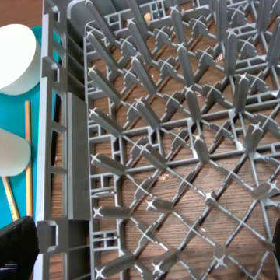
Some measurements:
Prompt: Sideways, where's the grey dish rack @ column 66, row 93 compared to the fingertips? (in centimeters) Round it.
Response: 12 centimeters left or so.

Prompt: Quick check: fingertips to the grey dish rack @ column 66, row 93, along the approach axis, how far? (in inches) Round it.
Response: About 10 inches.

